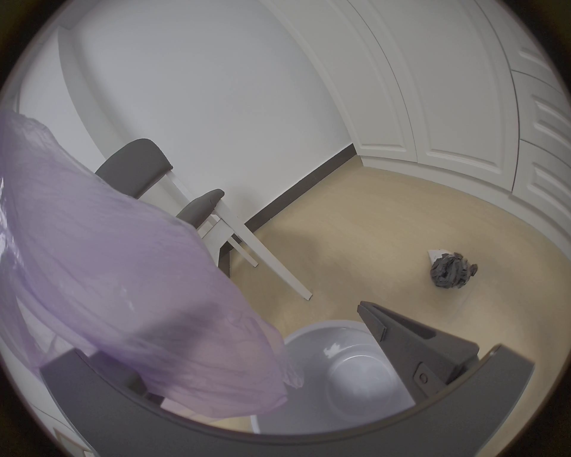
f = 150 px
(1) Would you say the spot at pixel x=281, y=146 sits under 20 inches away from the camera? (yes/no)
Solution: No
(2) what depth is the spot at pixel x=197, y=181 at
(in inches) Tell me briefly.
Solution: The camera sees the spot at pixel x=197, y=181 at a depth of 32.1 inches.
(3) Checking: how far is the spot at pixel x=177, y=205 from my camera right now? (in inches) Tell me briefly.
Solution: The z-distance from the camera to the spot at pixel x=177, y=205 is 32.2 inches.
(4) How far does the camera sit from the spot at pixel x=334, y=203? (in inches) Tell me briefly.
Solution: The distance from the camera to the spot at pixel x=334, y=203 is 31.1 inches.
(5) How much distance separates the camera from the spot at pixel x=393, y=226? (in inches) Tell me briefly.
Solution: From the lens, the spot at pixel x=393, y=226 is about 19.4 inches away.
